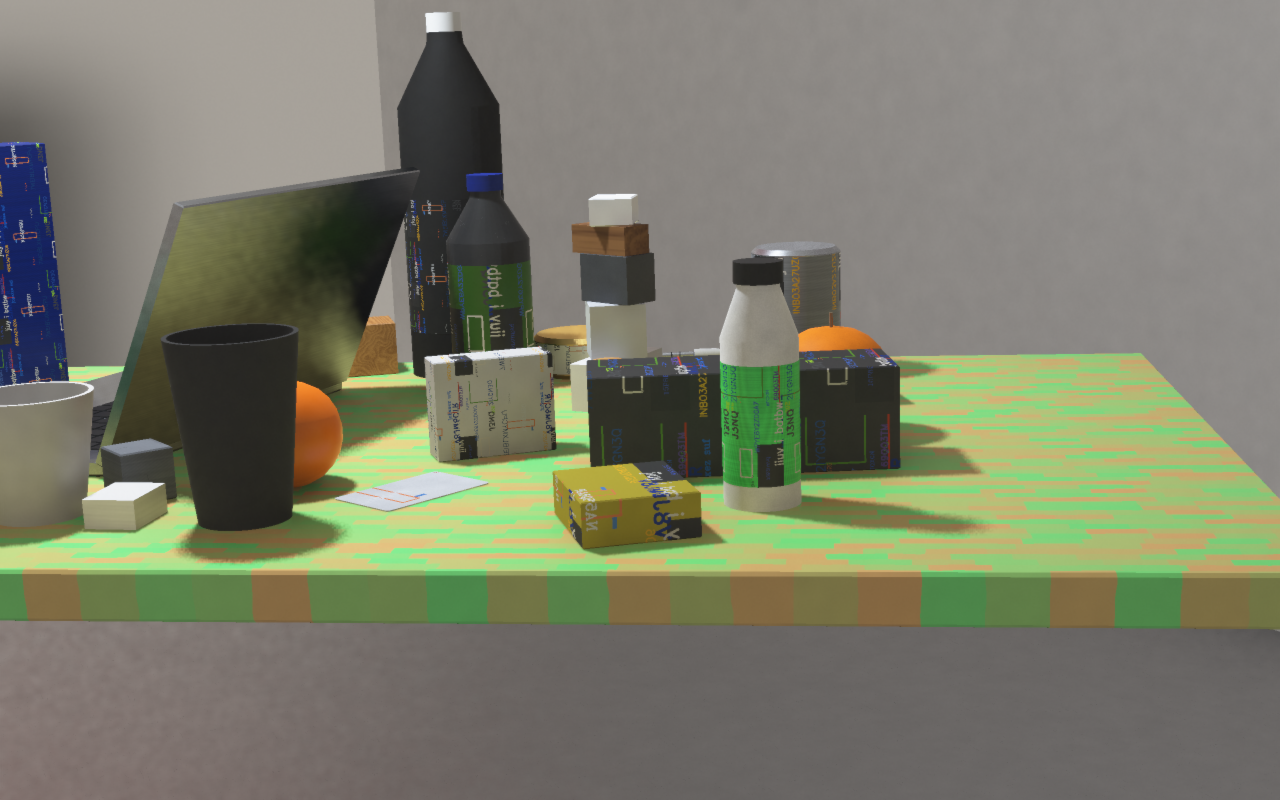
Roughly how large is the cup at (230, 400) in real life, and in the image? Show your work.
Physical size: about 13.2 cm
Edge pixels: (230, 324), (230, 530)
Size in the image = 530 - 324 = 206 px
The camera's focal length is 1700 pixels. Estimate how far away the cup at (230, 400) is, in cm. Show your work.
Depth = focal length * physical size / size in the image = 1700 * 13.2 / 206 = 108.9 cm
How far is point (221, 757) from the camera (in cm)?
291.2
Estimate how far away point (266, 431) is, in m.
1.005
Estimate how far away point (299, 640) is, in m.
3.493
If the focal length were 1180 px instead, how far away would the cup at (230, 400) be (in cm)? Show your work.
Depth = focal length * physical size / size in the image = 1180 * 13.2 / 206 = 75.6 cm
